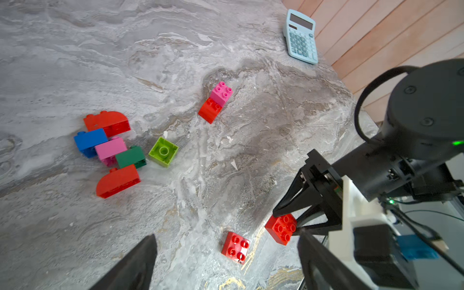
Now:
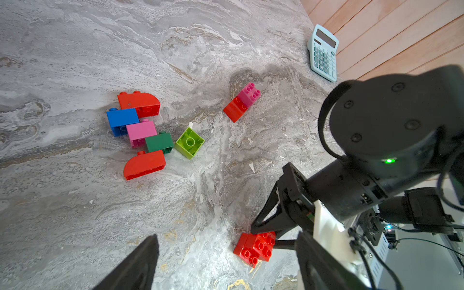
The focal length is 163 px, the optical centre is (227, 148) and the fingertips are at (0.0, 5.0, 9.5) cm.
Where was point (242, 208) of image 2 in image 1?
[227, 207]
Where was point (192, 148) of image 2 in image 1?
[167, 157]
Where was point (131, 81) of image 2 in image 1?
[100, 102]
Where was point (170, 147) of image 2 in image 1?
[143, 159]
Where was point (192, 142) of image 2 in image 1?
[166, 150]
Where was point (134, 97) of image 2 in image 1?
[100, 118]
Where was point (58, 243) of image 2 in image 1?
[43, 268]
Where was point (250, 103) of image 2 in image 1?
[222, 101]
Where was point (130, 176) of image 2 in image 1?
[105, 194]
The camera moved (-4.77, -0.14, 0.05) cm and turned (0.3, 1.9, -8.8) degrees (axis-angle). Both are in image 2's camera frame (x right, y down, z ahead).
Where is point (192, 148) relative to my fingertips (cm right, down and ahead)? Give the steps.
Same point in image 1: (167, 157)
Lens distortion: small
Without the rotation = (167, 157) rotated by (-0.3, -1.9, 8.8) degrees = (160, 148)
Shift in x = 160 - 192 = -32 px
Pixels from centre = 160 - 227 = -67 px
Depth = (focal length * move right - pixels from centre * move ahead) / shift = (163 * (-4.77) - (-67) * 0.05) / (-32) = (-777.51 - (-3.35)) / (-32) = -774.16 / (-32) = 24.2 cm
Right of the camera = (x - centre x) * depth / focal length = (192 - 227) * 24.2 / 163 = -5.2 cm
Down from the camera = (y - centre y) * depth / focal length = (148 - 148) * 24.2 / 163 = 0.0 cm
From the fingertips = (right, down, depth) - fingertips = (-5.2, 0.0, 24.2) - (0.0, 5.0, 9.5) = (-5.2, -5.0, 14.7) cm
Between the fingers? no
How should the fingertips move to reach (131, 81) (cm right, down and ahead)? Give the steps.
Same point in image 1: (100, 102)
Lens distortion: small
Without the rotation = (100, 102) rotated by (-0.3, -1.9, 8.8) degrees = (100, 82)
Shift in x = 100 - 131 = -31 px
Pixels from centre = 100 - 227 = -127 px
Depth = (focal length * move right - pixels from centre * move ahead) / shift = (163 * (-4.77) - (-127) * 0.05) / (-31) = (-777.51 - (-6.35)) / (-31) = -771.16 / (-31) = 24.9 cm
Right of the camera ~ -14.8 cm
Down from the camera ~ -9.6 cm
From the fingertips = (right, down, depth) - fingertips = (-14.8, -9.6, 24.9) - (0.0, 5.0, 9.5) = (-14.8, -14.6, 15.4) cm
Between the fingers? no
